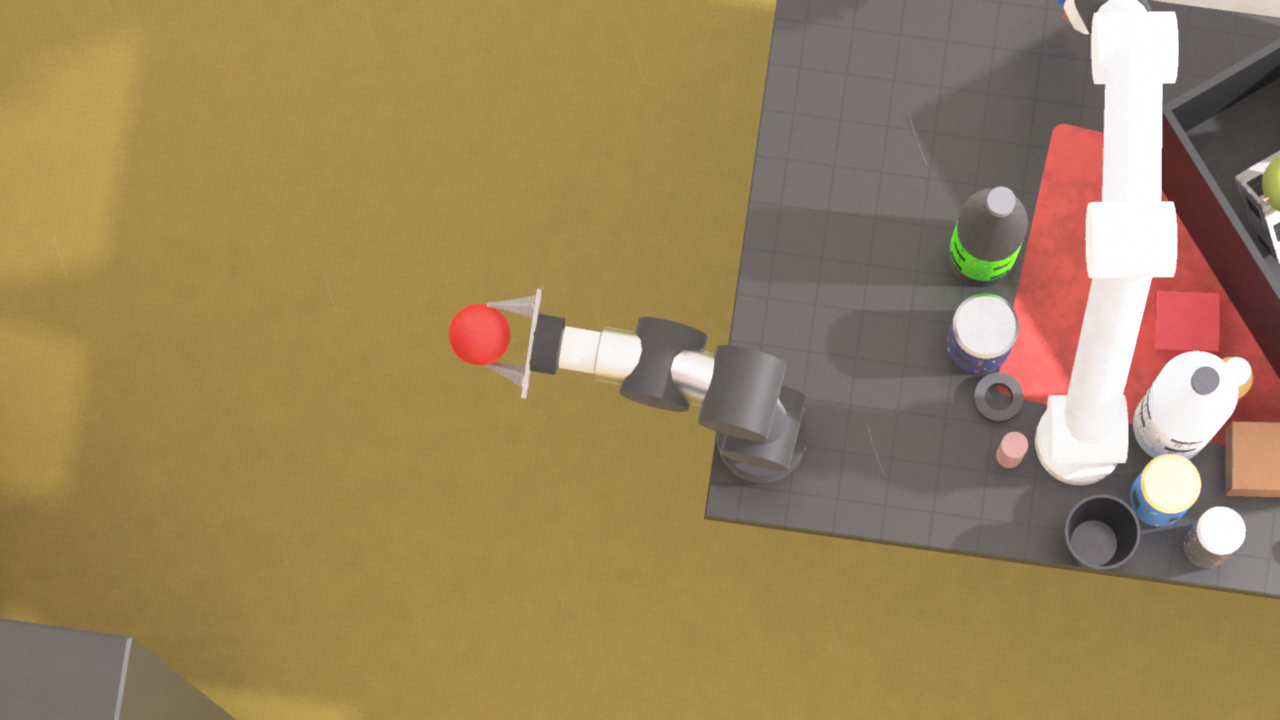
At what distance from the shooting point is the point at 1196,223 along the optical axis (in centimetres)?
467.6

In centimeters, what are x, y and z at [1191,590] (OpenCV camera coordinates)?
(70.6, 29.5, 528.2)

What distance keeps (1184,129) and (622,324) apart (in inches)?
36.25

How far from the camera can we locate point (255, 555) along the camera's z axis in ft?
17.39

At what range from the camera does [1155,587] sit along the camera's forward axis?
17.333 feet

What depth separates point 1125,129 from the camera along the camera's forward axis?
4232 millimetres

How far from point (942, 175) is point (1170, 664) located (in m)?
0.86

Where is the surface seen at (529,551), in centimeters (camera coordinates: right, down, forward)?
(-14.2, 24.6, 529.8)

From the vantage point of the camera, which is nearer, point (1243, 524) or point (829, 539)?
point (1243, 524)

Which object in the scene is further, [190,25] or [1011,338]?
[190,25]

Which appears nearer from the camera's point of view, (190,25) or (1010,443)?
(1010,443)

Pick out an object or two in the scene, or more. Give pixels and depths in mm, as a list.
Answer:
- can (982, 333): 4609 mm

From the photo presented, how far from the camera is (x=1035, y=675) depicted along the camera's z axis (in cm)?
526.5

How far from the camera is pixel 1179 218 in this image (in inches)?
186.69

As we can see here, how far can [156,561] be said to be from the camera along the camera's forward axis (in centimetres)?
530.0

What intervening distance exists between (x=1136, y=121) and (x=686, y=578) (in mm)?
1259

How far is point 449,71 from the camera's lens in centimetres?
540.7

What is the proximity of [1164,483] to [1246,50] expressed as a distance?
550 millimetres
